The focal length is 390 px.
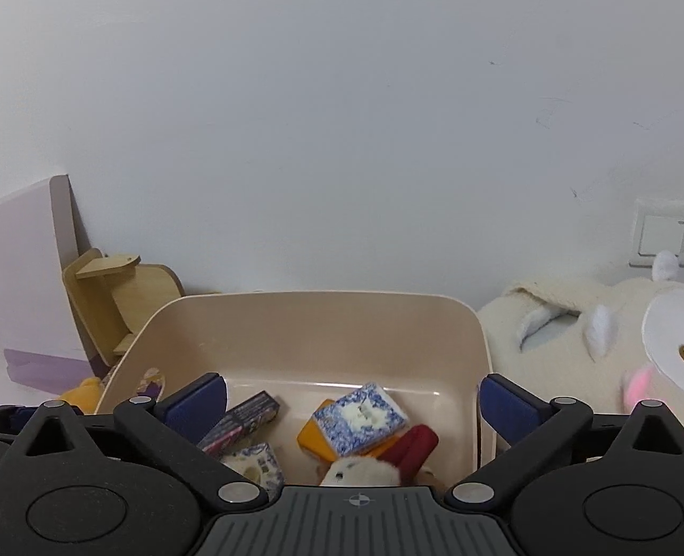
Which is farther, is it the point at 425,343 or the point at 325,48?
the point at 325,48

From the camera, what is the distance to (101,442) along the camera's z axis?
76 millimetres

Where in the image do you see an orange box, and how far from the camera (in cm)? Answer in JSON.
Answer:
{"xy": [315, 437], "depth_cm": 31.5}

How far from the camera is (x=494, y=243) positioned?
1.487 feet

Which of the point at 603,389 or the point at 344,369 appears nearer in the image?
the point at 603,389

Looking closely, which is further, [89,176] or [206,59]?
[89,176]

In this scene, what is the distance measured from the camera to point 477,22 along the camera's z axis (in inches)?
13.32

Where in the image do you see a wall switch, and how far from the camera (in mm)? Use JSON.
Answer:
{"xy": [669, 234], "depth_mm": 382}

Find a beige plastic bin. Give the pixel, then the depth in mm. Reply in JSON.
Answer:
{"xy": [318, 317], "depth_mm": 357}

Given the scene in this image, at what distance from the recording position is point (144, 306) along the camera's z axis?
0.529m

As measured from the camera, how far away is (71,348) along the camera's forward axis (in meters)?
0.550

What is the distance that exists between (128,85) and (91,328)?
1.183 feet

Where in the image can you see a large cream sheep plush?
[653, 365]

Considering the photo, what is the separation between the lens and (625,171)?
375 mm

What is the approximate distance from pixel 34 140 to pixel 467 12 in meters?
0.665

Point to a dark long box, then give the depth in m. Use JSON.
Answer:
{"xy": [246, 421], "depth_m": 0.335}

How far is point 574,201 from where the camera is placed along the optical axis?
0.408 m

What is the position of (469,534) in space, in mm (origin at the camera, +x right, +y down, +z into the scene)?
(18, 37, 47)

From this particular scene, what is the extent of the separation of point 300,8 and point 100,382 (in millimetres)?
454

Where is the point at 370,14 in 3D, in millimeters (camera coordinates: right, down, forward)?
(28, -280, 355)

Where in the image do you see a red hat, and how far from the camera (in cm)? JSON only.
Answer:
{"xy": [416, 449], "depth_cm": 24.8}

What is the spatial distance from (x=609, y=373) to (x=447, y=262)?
271 mm

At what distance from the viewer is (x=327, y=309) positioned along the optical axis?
35.0 cm
